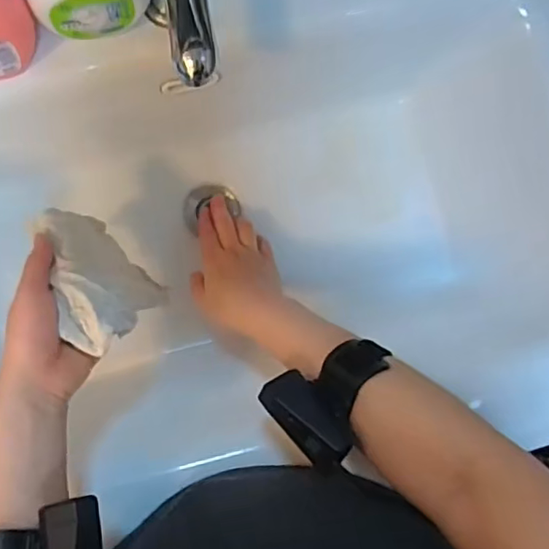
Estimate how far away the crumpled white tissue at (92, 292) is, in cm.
49.4
